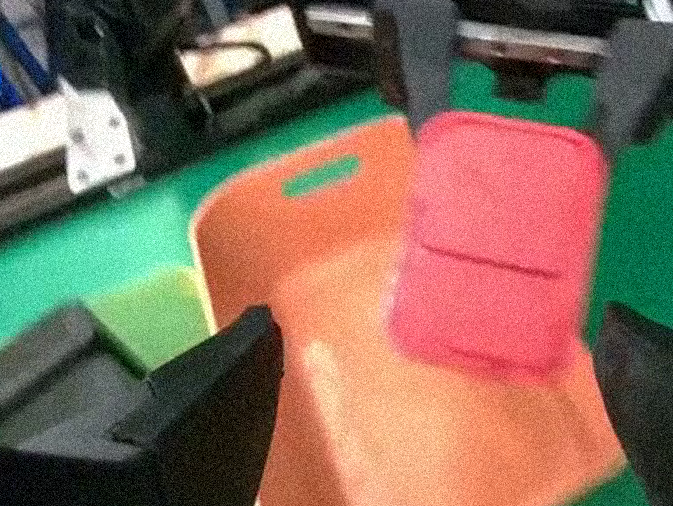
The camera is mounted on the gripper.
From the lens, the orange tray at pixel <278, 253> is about 33 centimeters away.
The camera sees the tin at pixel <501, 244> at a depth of 13 centimeters.
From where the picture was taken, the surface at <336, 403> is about 30 centimeters away.
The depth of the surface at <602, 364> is 10 centimeters.
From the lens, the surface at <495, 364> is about 13 centimeters away.
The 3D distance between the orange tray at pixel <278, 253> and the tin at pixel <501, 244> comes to 22 centimeters.
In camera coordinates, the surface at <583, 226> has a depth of 13 centimeters.
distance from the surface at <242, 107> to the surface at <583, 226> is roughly 38 centimeters
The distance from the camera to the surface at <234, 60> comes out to 52 centimeters.
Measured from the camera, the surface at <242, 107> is 46 centimeters away.
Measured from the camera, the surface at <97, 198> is 45 centimeters away.
